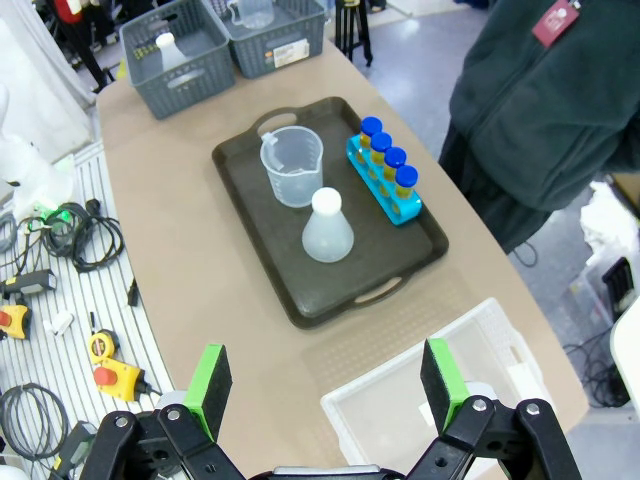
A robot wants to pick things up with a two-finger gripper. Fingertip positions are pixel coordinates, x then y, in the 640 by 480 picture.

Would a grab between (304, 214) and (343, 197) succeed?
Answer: Yes

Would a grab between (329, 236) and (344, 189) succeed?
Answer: Yes

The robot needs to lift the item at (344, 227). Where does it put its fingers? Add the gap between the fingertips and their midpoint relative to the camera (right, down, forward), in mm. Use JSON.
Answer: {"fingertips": [[300, 205], [351, 223]], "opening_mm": 75, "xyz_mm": [7, -45, 497]}

